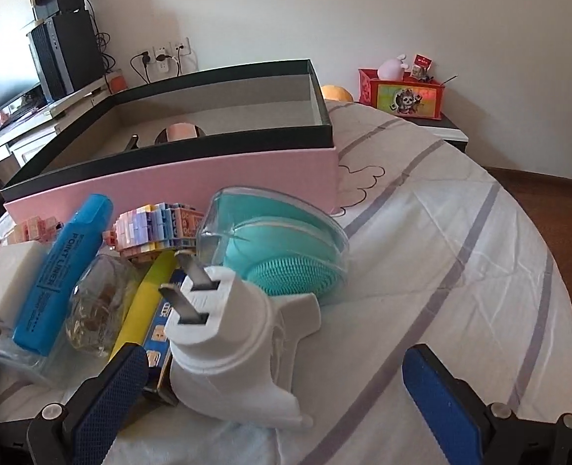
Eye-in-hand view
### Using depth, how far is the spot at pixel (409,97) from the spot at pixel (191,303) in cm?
124.4 cm

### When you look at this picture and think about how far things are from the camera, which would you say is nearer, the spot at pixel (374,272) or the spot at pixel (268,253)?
the spot at pixel (268,253)

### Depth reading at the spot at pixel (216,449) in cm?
9.1 cm

